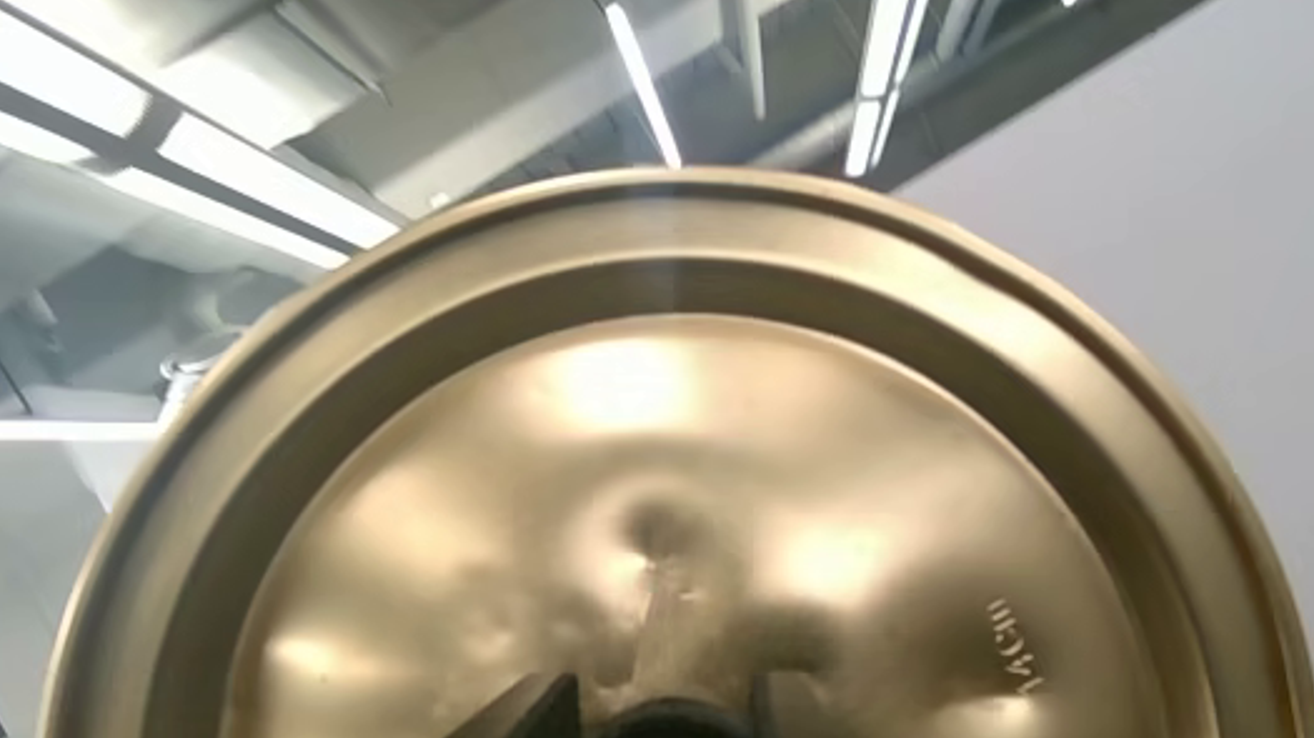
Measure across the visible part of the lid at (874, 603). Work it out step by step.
Real size ≈ 16.2 cm
Edge pixels: (116, 512), (1306, 656)
Size in pixels = √((1306 − 116)² + (656 − 512)²) = 1199 px
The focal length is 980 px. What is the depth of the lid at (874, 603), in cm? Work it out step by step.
Depth = focal length × real size ÷ size in pixels = 980 × 16.2 ÷ 1199 = 13.2 cm
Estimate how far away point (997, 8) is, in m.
3.739
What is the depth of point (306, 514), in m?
0.141
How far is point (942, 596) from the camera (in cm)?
13.6
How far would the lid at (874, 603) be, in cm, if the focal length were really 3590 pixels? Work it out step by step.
Depth = focal length × real size ÷ size in pixels = 3590 × 16.2 ÷ 1199 = 48.5 cm
